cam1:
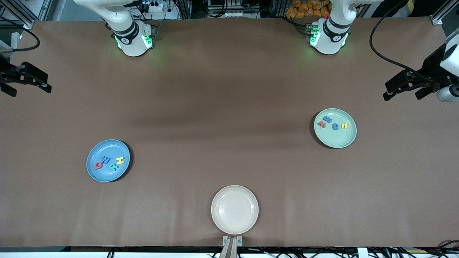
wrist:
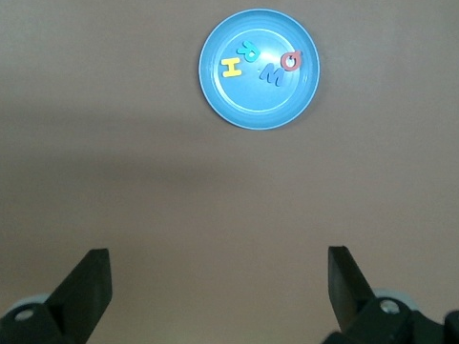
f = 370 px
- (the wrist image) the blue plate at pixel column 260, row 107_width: 201 millimetres
